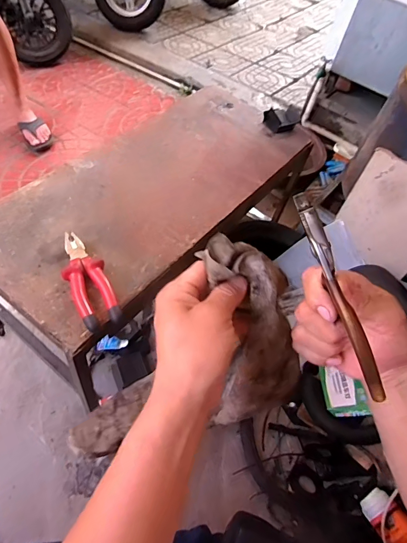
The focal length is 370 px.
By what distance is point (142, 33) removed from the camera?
6.692 ft

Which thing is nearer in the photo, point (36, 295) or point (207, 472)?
point (36, 295)

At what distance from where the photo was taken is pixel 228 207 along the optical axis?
80.4 centimetres

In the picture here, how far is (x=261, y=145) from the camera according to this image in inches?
37.09

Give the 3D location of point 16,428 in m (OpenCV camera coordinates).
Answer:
(-0.415, 0.349, 0.827)

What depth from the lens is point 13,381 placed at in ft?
2.909

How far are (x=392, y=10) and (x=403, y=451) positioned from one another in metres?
1.354

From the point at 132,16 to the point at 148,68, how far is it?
0.380m

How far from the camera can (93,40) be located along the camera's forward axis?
1918mm

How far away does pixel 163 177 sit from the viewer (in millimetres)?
834

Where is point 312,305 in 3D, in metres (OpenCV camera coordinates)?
(0.098, 0.031, 0.336)

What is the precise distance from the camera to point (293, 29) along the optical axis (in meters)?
2.286

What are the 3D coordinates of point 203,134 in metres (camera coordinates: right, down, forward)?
(0.001, -0.339, 0.924)

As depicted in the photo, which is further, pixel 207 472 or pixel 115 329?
pixel 207 472

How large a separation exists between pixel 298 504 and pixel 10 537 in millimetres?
598

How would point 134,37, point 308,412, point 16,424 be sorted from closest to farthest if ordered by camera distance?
point 16,424
point 308,412
point 134,37

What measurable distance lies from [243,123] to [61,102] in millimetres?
1051

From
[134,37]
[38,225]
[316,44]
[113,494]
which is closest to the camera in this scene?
[113,494]

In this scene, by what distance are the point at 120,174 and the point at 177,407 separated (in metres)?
0.646

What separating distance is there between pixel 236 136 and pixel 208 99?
186 mm

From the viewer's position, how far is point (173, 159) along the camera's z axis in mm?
870

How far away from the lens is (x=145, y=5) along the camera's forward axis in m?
1.960

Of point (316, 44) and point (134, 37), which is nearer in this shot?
point (134, 37)
